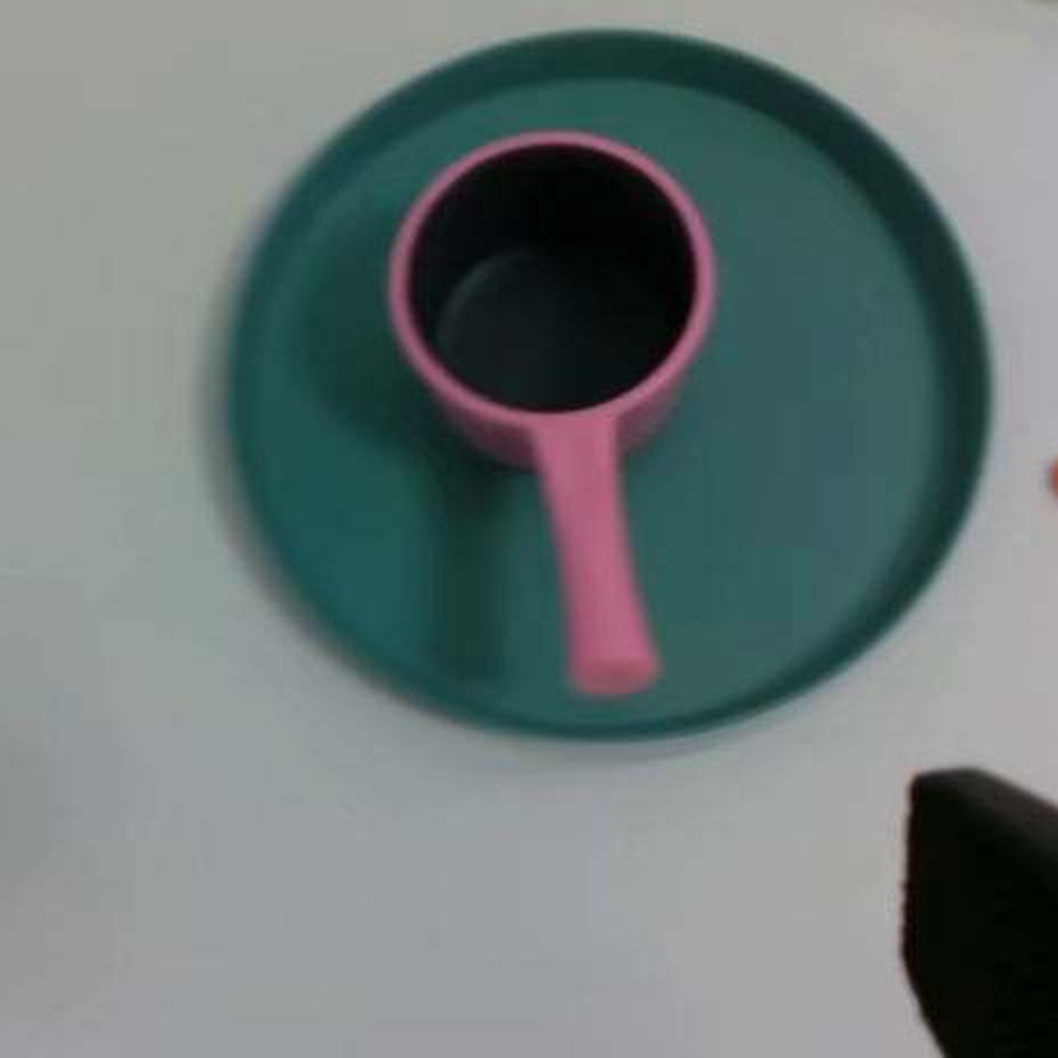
Ignore everything else; how wide is the tray at 831,420? -> The breadth of the tray at 831,420 is about 23.2 centimetres.
How far is the tray at 831,420 from me, looking through this camera? -> The distance between the lens and the tray at 831,420 is 42.1 centimetres.
What is the depth value of the saucepan at 557,306? -> From the viewpoint of this photo, the saucepan at 557,306 is 44.5 centimetres away.
